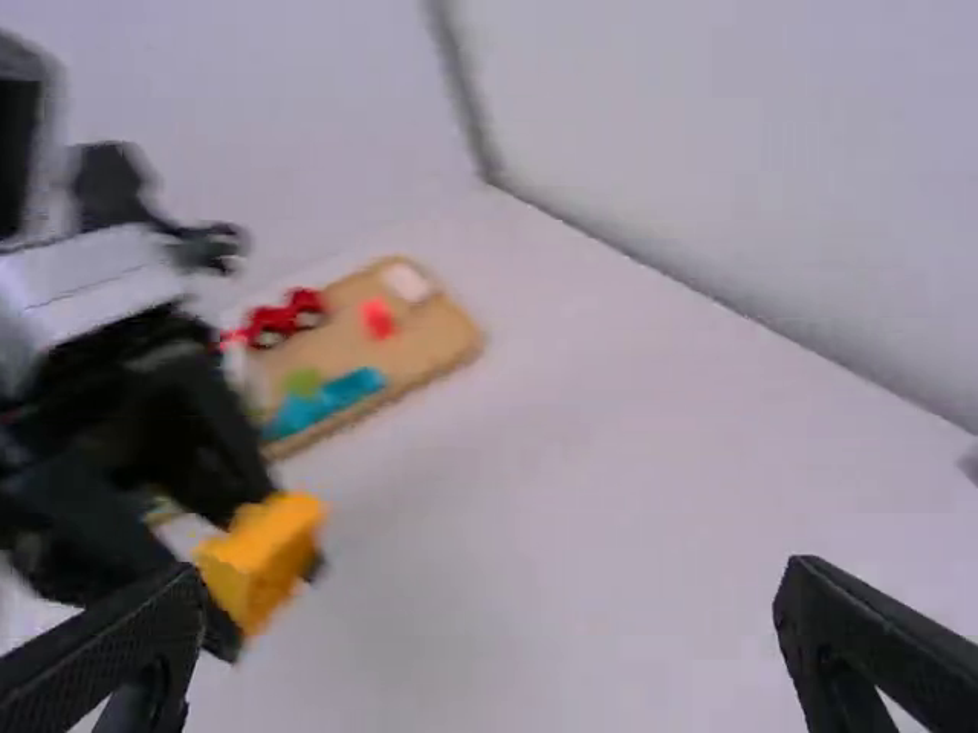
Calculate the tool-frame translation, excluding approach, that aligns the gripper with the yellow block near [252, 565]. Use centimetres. 6.7 to the left / 4.8 down
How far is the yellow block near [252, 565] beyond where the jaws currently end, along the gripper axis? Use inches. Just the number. 2.2
